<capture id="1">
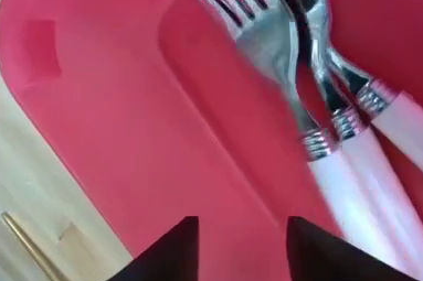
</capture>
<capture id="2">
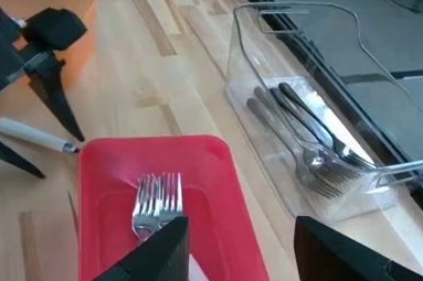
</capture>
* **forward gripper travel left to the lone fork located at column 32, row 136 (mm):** 254
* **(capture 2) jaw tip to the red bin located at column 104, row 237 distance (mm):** 236
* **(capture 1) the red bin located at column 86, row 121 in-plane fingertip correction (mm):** left: 56, up: 28
